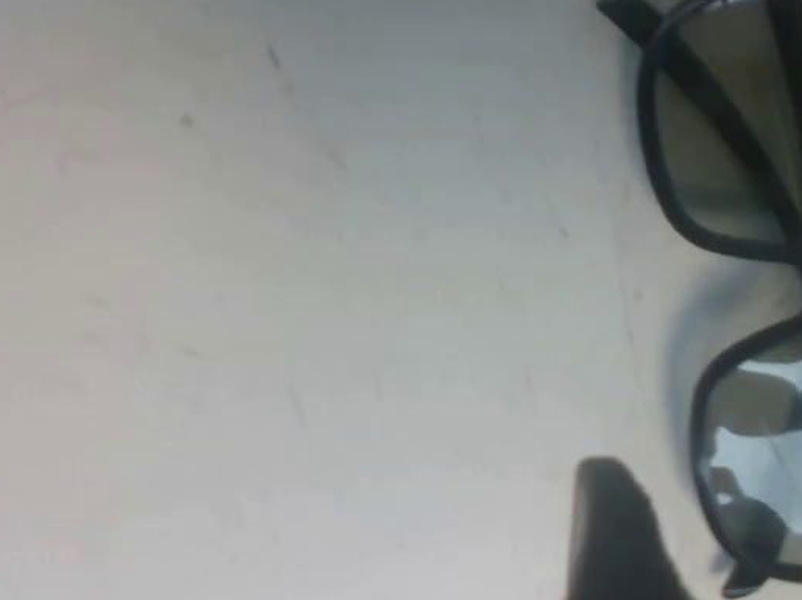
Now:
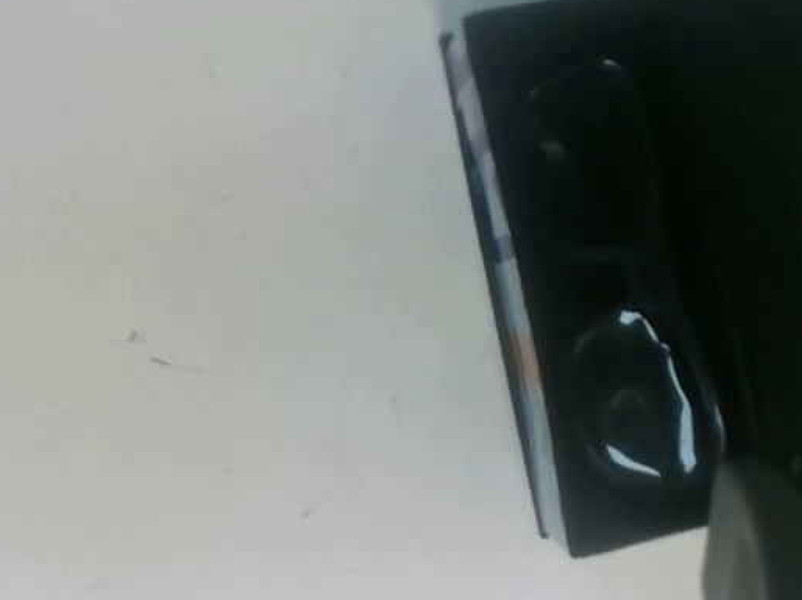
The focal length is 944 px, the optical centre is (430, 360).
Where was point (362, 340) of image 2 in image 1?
out of view
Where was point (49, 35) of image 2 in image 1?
out of view
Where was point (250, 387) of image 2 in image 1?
out of view
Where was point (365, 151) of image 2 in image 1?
out of view
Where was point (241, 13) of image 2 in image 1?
out of view
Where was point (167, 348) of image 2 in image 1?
out of view
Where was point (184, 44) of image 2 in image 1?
out of view
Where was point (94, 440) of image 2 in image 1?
out of view
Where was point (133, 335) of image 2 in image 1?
out of view
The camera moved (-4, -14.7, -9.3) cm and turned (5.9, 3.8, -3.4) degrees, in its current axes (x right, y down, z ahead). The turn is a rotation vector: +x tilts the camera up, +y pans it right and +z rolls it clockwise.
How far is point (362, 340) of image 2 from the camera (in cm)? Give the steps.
In image 1: out of view, so can't triangulate
Depth ≈ 32.5 cm
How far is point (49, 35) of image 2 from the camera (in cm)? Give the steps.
In image 1: out of view, so can't triangulate
Depth ≈ 31.7 cm
